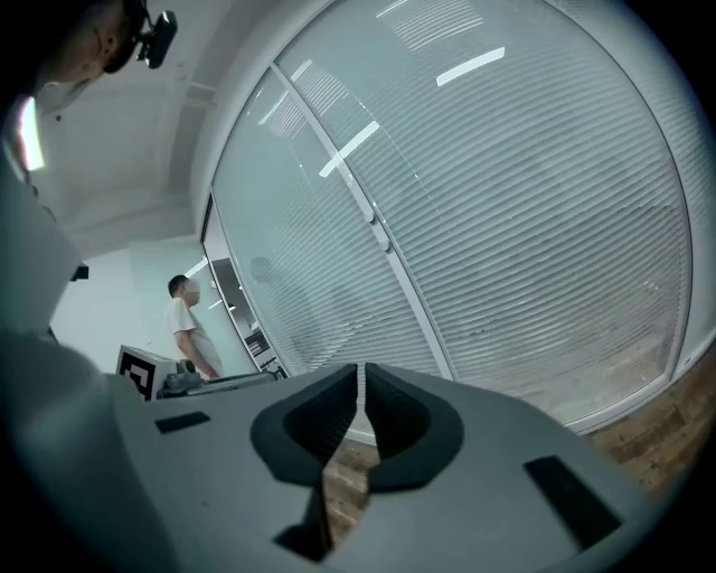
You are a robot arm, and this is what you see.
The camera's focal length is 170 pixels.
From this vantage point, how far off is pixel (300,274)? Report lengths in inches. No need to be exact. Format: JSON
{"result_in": 34}
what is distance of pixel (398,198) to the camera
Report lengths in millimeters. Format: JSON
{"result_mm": 497}
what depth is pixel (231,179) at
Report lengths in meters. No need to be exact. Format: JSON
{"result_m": 1.02}
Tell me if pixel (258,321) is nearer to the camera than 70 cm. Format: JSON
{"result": false}
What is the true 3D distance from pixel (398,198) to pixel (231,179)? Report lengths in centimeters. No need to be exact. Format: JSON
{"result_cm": 137}
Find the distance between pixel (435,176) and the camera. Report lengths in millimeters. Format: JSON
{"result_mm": 421}
